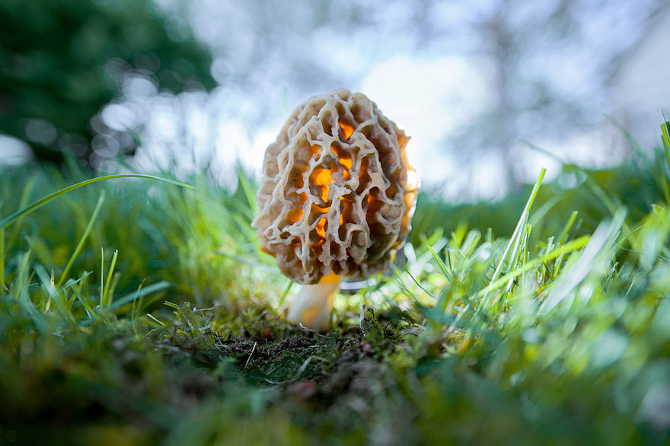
What's the distance to the blade of grass located at <515, 234> from the camera position? 0.126 meters
